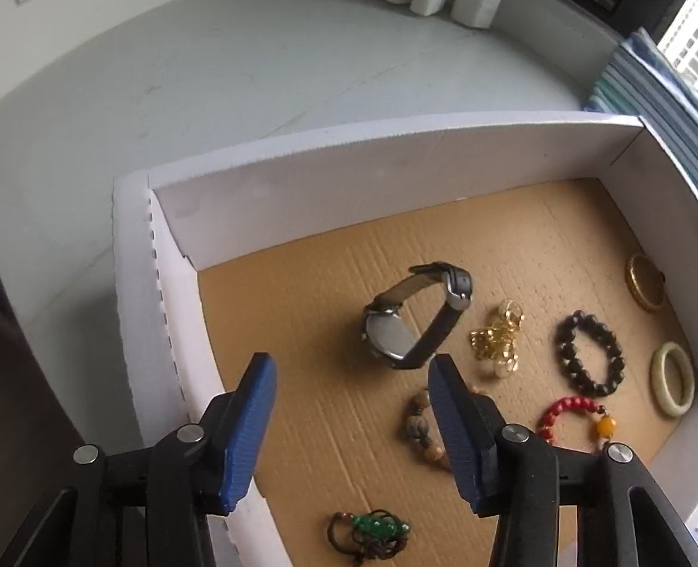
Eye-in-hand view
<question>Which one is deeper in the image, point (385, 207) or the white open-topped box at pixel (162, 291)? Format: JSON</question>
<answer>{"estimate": "point (385, 207)"}</answer>
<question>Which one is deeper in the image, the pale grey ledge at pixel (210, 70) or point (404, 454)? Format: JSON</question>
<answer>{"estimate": "pale grey ledge at pixel (210, 70)"}</answer>
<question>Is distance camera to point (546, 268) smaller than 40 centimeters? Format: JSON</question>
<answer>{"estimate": true}</answer>
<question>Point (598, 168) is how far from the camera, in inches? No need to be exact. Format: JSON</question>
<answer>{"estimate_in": 13}</answer>
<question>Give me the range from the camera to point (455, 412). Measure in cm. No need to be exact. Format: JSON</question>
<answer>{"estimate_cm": 9}</answer>
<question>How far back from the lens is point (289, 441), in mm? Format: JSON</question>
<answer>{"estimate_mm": 206}</answer>
